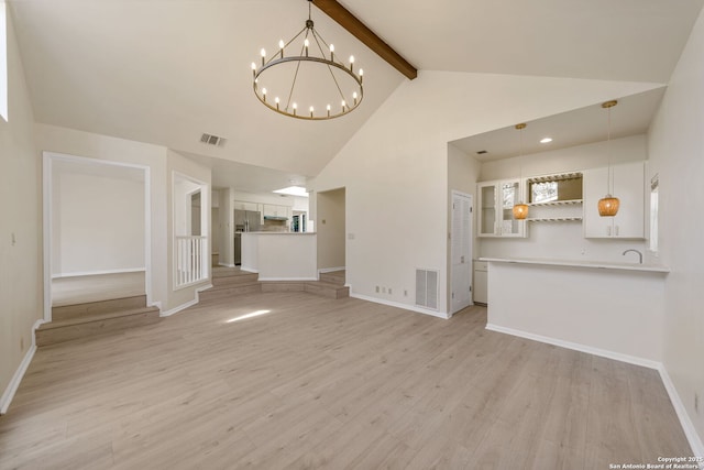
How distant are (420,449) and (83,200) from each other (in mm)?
8671

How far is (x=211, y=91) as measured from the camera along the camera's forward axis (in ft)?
12.6

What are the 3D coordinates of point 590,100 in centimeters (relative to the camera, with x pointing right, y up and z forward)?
(271, 153, 311)

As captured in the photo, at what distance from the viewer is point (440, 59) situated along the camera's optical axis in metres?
3.76

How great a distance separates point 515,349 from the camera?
10.6 ft

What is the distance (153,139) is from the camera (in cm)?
429

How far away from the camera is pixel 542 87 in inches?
134

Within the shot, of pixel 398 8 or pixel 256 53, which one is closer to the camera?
pixel 398 8

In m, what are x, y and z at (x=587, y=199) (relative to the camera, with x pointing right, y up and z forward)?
(3.61, 0.54, 4.18)

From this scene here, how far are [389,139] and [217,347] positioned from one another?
4390 millimetres

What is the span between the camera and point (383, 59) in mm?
4156

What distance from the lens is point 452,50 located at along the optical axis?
337cm

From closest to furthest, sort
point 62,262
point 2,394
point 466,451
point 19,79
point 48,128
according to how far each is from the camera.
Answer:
point 466,451 < point 2,394 < point 19,79 < point 48,128 < point 62,262

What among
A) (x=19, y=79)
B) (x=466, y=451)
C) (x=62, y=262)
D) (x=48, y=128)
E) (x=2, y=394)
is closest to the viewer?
(x=466, y=451)

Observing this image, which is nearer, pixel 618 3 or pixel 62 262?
pixel 618 3

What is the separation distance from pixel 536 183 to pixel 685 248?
3.09 meters

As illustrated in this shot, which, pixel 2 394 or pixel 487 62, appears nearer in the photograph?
pixel 2 394

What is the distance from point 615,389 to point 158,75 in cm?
592

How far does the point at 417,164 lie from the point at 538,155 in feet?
7.20

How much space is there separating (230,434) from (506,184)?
538cm

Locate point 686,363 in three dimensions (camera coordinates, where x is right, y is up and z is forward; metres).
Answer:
(2.50, -0.96, 2.04)

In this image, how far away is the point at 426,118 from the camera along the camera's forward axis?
4.59 meters

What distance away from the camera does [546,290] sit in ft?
11.4
